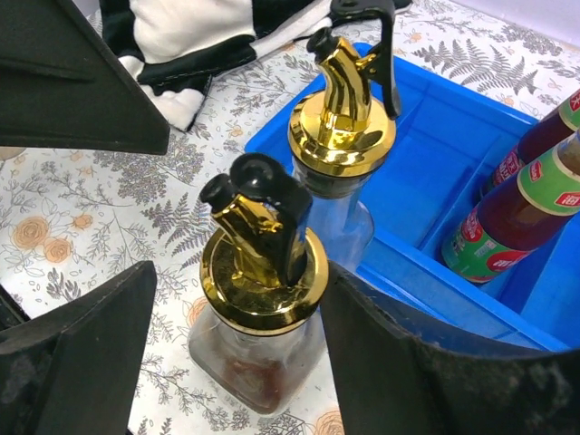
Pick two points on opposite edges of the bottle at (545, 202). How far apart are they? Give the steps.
Actual size ≈ 4.6 cm
Opposite edges: (520, 170), (563, 225)
Size in pixels = √((563 − 520)² + (225 − 170)²) = 70 px
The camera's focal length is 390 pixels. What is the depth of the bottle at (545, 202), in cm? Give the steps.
Depth = focal length × actual size ÷ size in pixels = 390 × 4.6 ÷ 70 = 25.6 cm
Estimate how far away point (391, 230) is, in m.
0.395
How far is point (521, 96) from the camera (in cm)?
48.4
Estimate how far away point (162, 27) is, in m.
0.478
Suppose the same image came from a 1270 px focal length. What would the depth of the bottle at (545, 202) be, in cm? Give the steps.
Depth = focal length × actual size ÷ size in pixels = 1270 × 4.6 ÷ 70 = 83.5 cm
